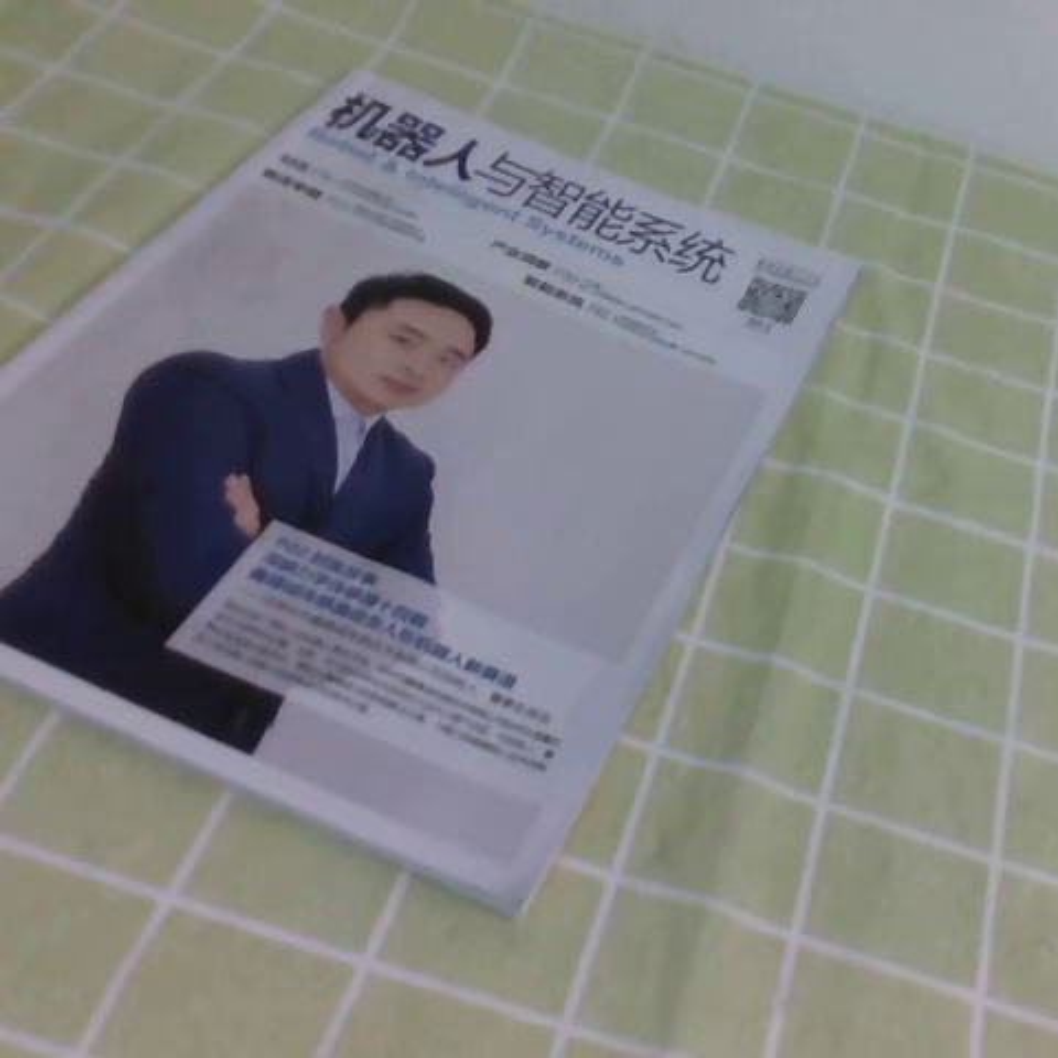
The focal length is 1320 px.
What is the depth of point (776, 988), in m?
0.330
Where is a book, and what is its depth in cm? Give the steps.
Pixel: (375, 472)
Edges: (73, 309), (690, 592)
Span in the image = sqrt((690 - 73)^2 + (592 - 309)^2) = 679 px
Physical span: about 21.7 cm
Distance from the camera = focal length * physical span / span in the image = 1320 * 21.7 / 679 = 42.2 cm
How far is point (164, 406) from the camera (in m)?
0.407
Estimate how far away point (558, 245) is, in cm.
49.2
